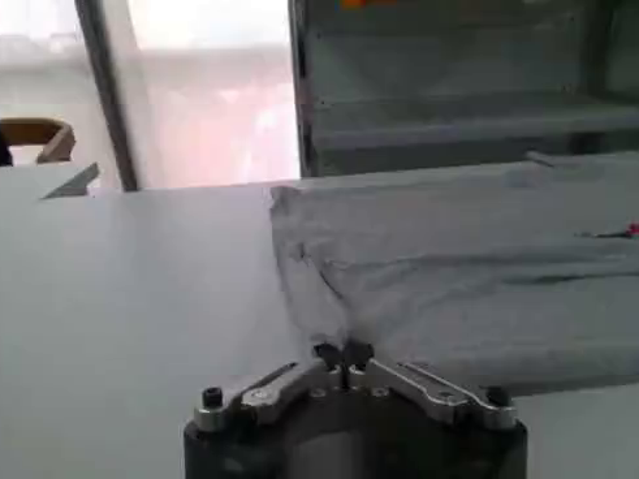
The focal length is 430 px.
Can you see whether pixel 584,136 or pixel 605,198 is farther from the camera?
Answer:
Comparing pixel 605,198 and pixel 584,136, the more distant object is pixel 584,136.
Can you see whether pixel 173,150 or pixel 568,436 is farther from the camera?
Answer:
Comparing pixel 568,436 and pixel 173,150, the more distant object is pixel 173,150.
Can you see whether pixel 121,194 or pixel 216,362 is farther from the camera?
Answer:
Comparing pixel 216,362 and pixel 121,194, the more distant object is pixel 121,194.
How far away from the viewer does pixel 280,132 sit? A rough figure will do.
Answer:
The camera's distance to pixel 280,132 comes out to 161 cm.
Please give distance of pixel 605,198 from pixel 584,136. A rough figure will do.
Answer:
As the crow flies, pixel 605,198 to pixel 584,136 is 116 cm.
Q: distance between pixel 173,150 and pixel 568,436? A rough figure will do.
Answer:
Straight-line distance, pixel 173,150 to pixel 568,436: 167 cm.
